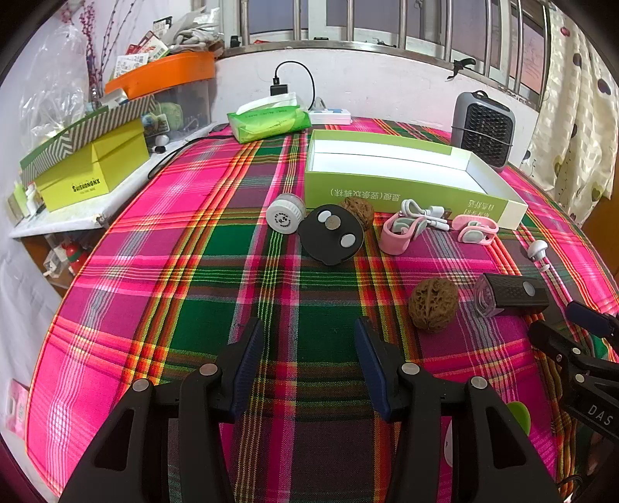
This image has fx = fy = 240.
(1) What's the depth of the plaid cloth at (193,271) in this frame?
Solution: 6.2 in
(2) Camera-wise, the point at (367,446) or the point at (312,392), which is closer?
Solution: the point at (367,446)
(3) Is the point at (343,105) nearer to the camera than the point at (280,208), or the other way round?
Solution: the point at (280,208)
(4) Do you think the point at (412,125) or the point at (406,213) is closer to the camera?
Solution: the point at (406,213)
(5) What's the distance from my viewpoint to the point at (320,232)?
Solution: 6.4 in
